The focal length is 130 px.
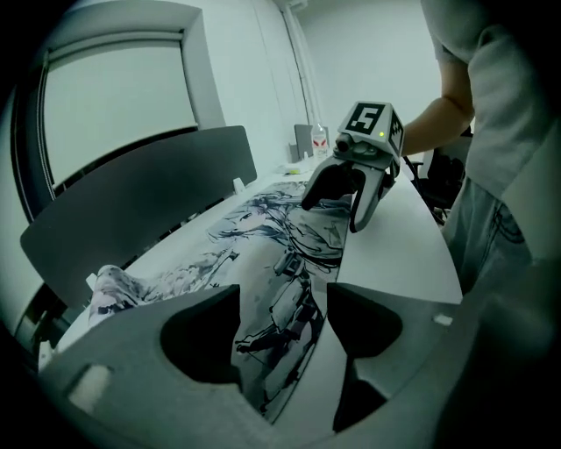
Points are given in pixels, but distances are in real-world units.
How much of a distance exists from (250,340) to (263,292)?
5.4 cm

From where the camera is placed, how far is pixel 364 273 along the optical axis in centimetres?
13.7

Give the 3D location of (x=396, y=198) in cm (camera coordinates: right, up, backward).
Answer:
(27.5, 5.7, -25.4)

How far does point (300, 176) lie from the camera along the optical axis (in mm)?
516

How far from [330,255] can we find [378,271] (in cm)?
6.5

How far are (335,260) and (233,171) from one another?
44.9 cm

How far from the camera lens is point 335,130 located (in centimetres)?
123.8

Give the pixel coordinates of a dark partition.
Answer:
[132,194]

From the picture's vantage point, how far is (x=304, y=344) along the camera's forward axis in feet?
0.298

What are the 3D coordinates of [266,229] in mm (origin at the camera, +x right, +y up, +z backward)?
(-27, -13, -251)

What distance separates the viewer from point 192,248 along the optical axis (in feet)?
0.800

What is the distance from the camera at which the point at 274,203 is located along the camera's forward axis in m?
0.341

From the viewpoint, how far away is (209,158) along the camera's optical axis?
14.42 inches

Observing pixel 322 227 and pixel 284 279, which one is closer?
pixel 284 279

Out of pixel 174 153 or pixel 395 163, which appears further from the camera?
pixel 174 153

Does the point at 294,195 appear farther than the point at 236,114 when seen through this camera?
No

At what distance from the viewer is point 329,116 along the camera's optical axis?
3.872 ft

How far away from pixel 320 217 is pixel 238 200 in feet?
0.934
